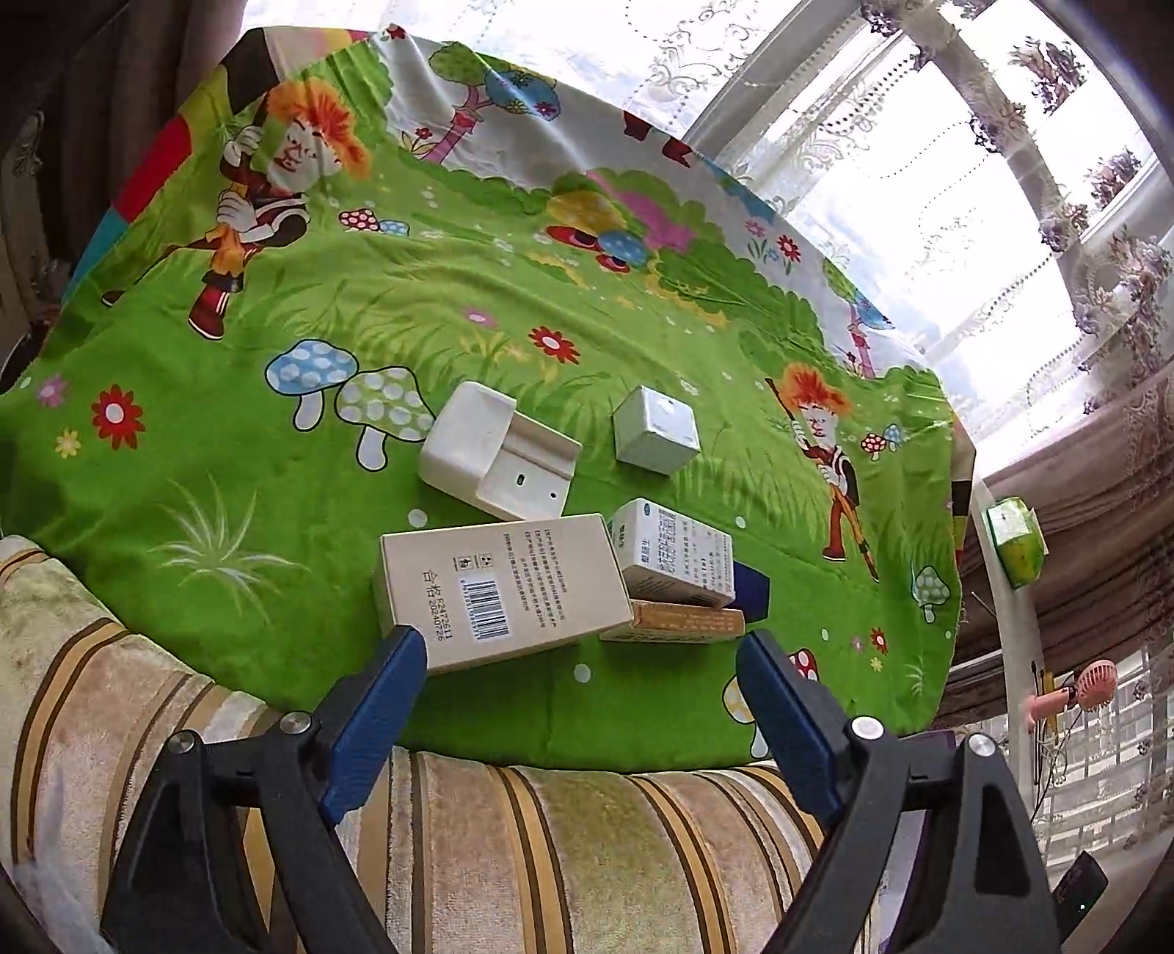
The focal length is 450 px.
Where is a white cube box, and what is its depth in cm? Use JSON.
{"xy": [655, 430], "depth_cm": 27.0}
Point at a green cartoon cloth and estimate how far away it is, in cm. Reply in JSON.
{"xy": [294, 514], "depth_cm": 17.9}
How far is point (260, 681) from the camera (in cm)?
14.1
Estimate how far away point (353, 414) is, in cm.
21.3
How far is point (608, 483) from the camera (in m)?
0.281
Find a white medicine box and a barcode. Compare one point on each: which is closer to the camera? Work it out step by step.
White medicine box: at (676, 551), depth ≈ 22.8 cm
Barcode: at (486, 610), depth ≈ 15.7 cm
Compare the depths: 15.7 < 22.8
Closer to the camera: barcode
